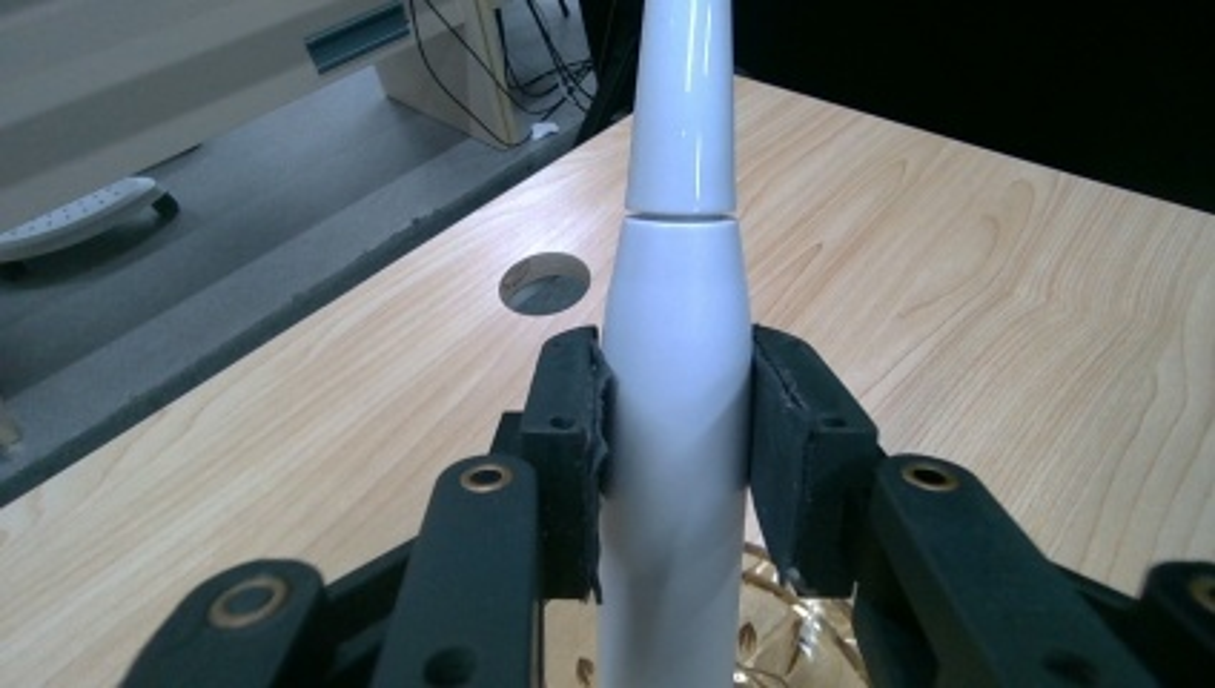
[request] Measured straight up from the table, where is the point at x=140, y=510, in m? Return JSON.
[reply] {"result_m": 0.000}
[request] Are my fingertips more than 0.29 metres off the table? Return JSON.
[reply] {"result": false}
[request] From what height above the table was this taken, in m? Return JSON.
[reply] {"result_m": 0.222}
